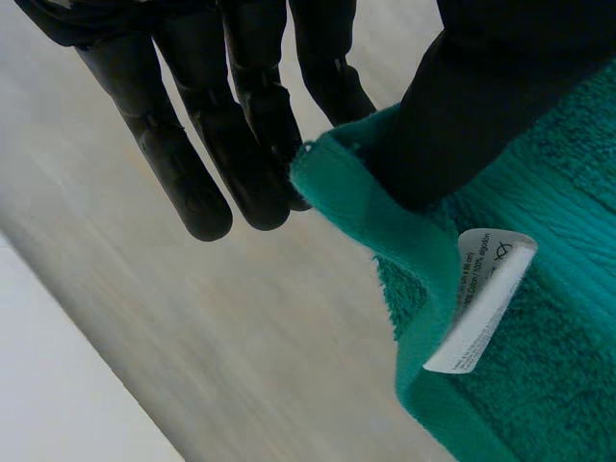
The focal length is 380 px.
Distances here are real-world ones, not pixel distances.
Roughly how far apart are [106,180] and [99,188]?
0.02 metres

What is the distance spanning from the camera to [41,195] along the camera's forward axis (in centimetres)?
60.3

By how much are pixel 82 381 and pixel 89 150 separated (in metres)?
0.36

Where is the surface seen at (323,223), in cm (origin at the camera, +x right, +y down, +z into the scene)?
(2.2, -1.5, 55.8)

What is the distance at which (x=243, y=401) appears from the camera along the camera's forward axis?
52.4 cm

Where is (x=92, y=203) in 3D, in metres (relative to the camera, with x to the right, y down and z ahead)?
(-0.340, -0.048, 0.590)

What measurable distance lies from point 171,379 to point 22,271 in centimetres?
29.4

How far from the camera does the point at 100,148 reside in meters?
0.60

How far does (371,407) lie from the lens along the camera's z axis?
521 mm

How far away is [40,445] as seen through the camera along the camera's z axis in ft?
1.79

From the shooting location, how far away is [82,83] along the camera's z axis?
62.7cm

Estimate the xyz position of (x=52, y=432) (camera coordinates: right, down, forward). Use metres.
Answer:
(-0.374, 0.290, 0.546)

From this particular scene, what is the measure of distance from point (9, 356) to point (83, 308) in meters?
0.13

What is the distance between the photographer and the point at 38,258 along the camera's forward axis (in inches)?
23.06

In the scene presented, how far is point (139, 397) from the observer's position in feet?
1.76

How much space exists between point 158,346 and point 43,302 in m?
0.20

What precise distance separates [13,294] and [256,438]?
0.43 metres

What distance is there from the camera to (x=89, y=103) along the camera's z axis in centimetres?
62.0
